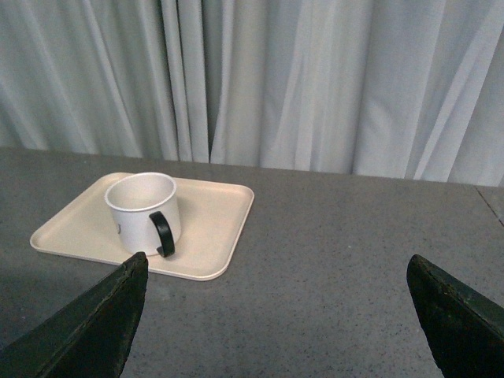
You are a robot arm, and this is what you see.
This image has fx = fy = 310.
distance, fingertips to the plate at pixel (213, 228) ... 39.7 centimetres
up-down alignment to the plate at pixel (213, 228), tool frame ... down: 22.5 centimetres
